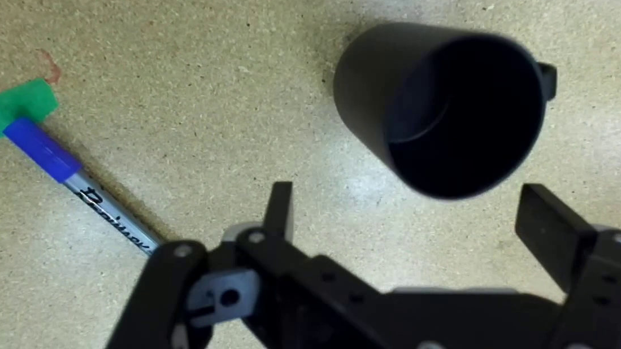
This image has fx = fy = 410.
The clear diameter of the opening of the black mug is 79mm.
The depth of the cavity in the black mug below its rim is 86mm.
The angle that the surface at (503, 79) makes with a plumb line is 5°.
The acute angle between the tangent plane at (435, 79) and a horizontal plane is 7°.
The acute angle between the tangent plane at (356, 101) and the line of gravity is 4°.
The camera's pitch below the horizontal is 62°.
